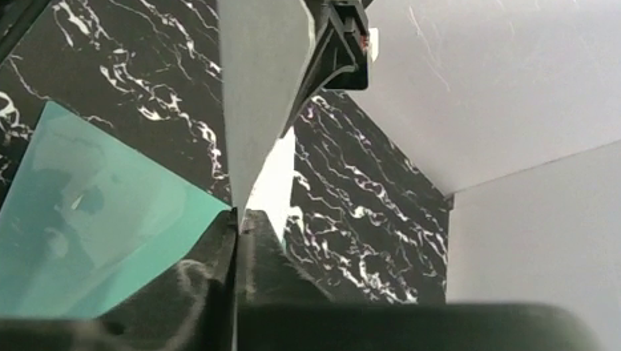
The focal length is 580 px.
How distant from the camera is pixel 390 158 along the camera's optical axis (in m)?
0.924

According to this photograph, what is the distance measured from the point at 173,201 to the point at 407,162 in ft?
1.663

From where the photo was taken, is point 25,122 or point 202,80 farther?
point 202,80

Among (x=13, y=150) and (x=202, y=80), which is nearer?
(x=13, y=150)

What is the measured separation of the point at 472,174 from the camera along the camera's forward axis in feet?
3.402

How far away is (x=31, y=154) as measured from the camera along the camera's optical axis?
45.5 centimetres

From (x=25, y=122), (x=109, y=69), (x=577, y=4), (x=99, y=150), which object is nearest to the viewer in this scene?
(x=25, y=122)

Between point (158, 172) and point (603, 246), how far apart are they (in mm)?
633

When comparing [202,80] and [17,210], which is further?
[202,80]

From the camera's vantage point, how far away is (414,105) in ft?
3.067

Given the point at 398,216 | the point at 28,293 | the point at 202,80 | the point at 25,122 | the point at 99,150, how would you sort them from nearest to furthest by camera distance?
the point at 28,293 → the point at 25,122 → the point at 99,150 → the point at 202,80 → the point at 398,216

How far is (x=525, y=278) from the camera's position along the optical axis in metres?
0.886

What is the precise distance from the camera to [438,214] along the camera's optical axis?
0.995 m

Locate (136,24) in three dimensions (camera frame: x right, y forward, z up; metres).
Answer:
(-0.184, 0.590, 0.159)

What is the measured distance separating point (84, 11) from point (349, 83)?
27.5 cm

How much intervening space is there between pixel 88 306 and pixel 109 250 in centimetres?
5.2

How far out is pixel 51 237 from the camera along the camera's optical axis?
448 millimetres

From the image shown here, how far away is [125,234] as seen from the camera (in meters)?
0.503

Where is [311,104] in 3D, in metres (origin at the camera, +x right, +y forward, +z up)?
(0.000, 0.800, 0.099)

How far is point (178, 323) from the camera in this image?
0.237ft

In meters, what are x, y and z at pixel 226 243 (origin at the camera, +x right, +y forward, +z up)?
(-0.017, 0.114, -0.013)

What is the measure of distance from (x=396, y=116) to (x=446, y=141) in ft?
0.326

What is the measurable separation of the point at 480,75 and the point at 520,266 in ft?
0.972
